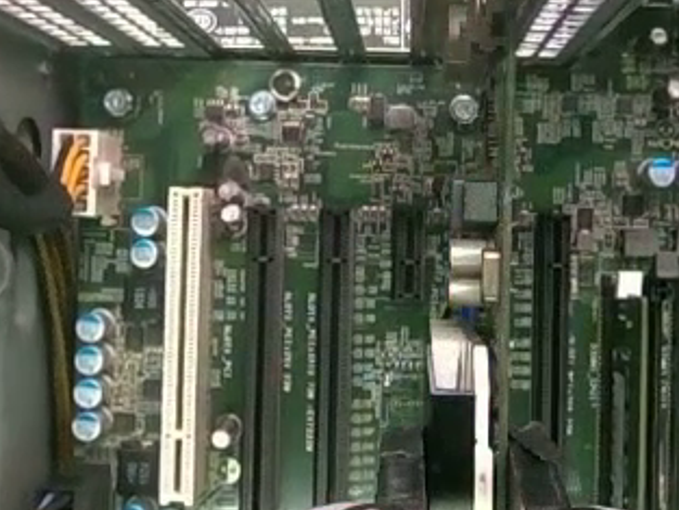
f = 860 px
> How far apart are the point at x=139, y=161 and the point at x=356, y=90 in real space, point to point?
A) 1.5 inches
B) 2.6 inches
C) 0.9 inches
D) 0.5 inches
B) 2.6 inches
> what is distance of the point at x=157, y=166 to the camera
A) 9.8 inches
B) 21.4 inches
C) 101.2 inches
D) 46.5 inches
A) 9.8 inches
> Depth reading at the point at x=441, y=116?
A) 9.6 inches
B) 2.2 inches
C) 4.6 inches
A) 9.6 inches
